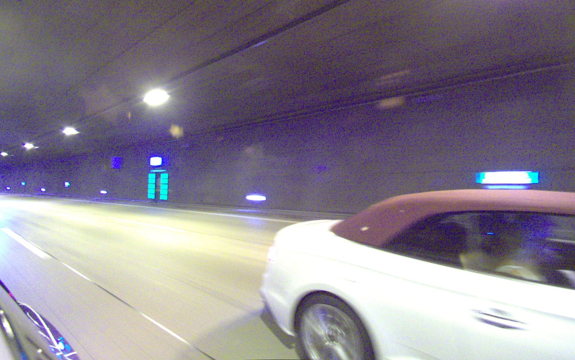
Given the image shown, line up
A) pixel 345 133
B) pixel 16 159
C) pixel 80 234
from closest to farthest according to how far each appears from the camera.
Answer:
pixel 80 234
pixel 345 133
pixel 16 159

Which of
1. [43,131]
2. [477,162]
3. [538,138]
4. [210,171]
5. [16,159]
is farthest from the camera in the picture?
[16,159]

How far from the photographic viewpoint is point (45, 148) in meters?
27.2

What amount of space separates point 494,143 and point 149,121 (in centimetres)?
1502

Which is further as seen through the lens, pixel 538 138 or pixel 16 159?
pixel 16 159

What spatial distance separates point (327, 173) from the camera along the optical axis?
39.5ft

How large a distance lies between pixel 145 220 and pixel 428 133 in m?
11.6

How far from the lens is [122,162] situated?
82.8ft

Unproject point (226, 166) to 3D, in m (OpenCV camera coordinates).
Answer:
(-3.07, -0.69, 16.29)

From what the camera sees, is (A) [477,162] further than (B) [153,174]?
No

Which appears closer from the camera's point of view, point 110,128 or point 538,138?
point 538,138

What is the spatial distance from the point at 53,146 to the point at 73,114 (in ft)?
48.3

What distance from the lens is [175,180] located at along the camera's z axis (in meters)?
19.6

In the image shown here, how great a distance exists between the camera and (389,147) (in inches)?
412

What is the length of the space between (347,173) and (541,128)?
574 cm

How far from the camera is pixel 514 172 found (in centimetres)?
804

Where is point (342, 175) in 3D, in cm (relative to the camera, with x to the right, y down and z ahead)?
(233, -14, 1164)

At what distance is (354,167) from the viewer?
11.2m

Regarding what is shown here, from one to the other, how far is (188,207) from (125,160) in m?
10.2

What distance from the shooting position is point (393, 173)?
1032cm

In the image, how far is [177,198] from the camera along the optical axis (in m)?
19.4

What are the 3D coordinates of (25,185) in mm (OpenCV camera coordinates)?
(-39295, 985, 45614)

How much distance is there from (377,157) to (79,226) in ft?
37.2
